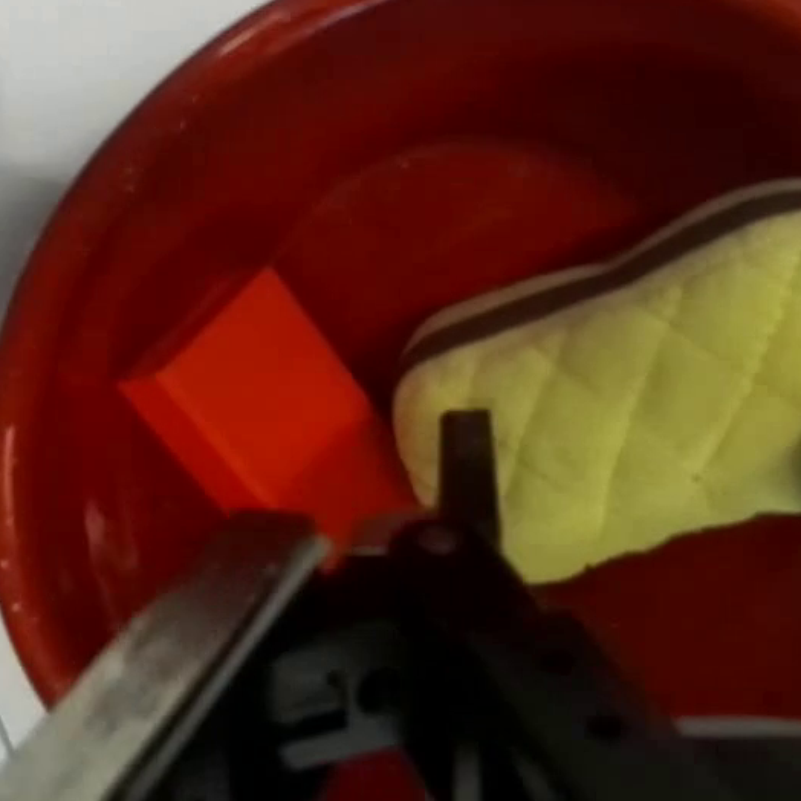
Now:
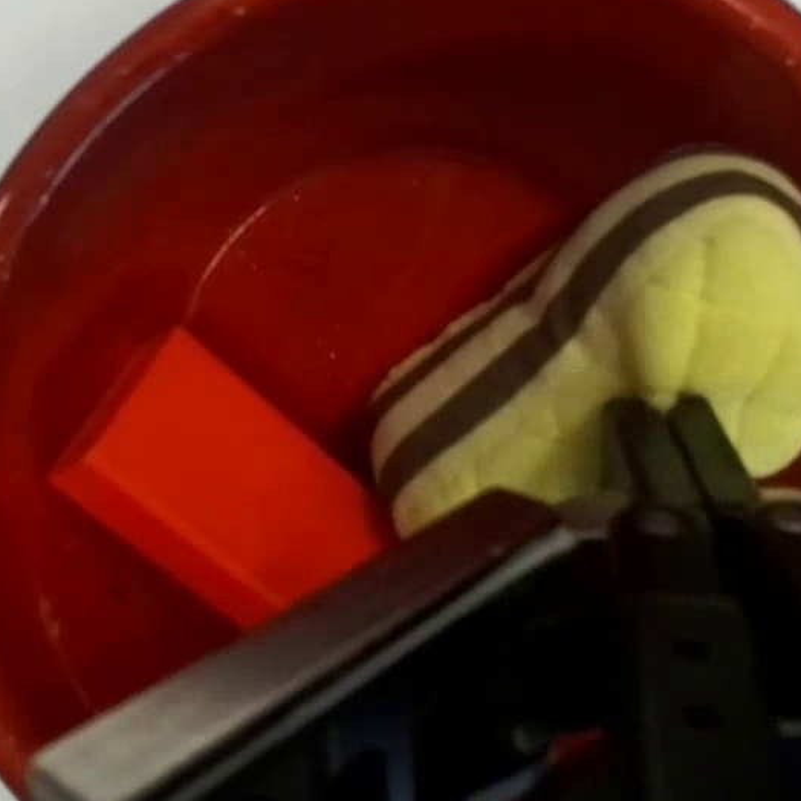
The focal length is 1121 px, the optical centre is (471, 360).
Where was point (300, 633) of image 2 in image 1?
on the gripper
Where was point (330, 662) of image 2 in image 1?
on the gripper
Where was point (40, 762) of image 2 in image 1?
on the gripper
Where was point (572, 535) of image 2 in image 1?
on the gripper
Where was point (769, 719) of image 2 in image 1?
on the gripper
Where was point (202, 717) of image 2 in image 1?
on the gripper
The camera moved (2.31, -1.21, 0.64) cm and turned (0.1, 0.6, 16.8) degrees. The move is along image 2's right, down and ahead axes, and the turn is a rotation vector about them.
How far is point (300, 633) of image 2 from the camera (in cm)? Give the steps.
Same point in image 1: it moves with the camera, so can't triangulate
Depth by eye ≈ 10.7 cm
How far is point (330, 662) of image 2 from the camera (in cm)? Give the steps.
Same point in image 1: it moves with the camera, so can't triangulate
Depth by eye ≈ 10.1 cm
